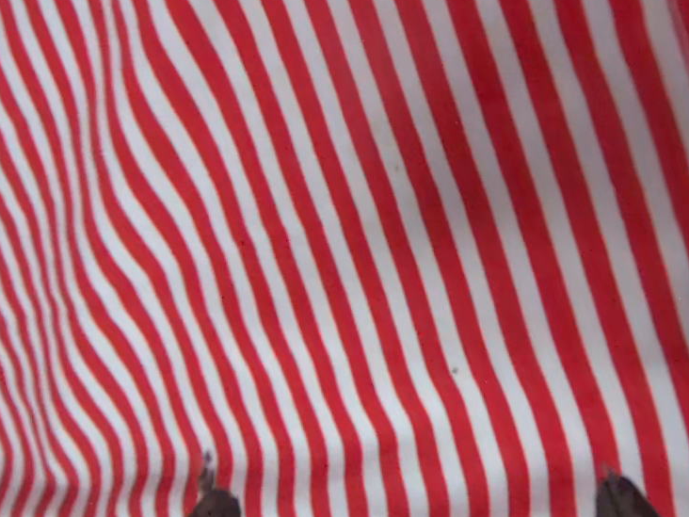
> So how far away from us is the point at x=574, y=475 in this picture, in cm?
13.2 cm
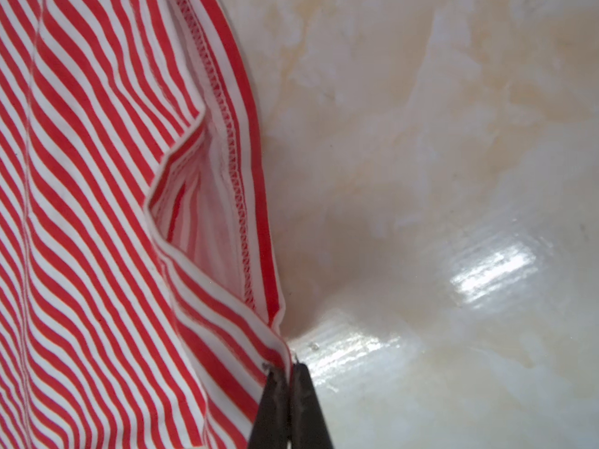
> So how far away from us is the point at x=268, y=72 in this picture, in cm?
11.1 cm
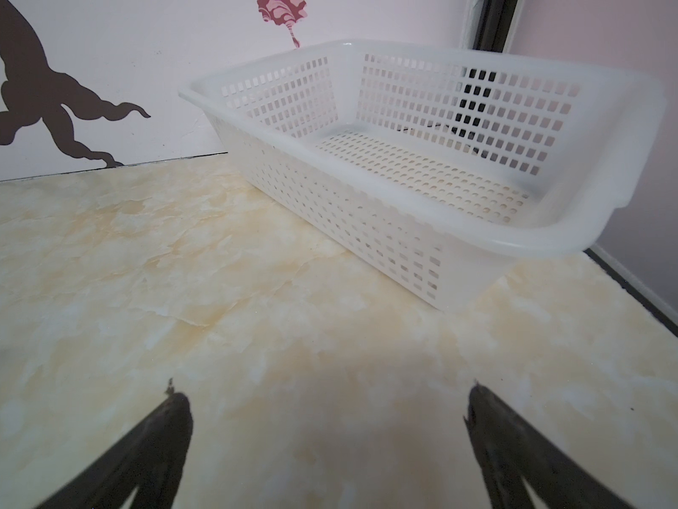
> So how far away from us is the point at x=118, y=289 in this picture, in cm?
23.9 cm
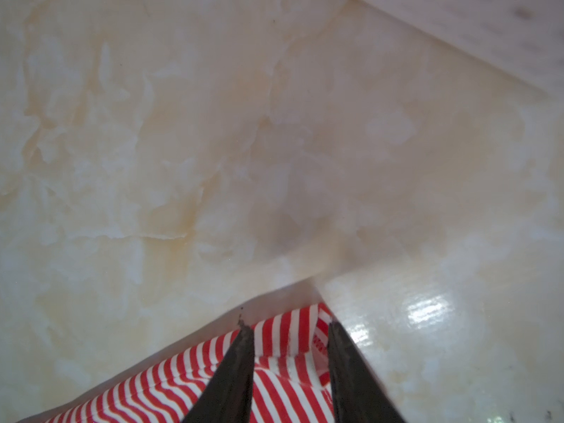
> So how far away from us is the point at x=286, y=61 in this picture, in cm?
10.3 cm
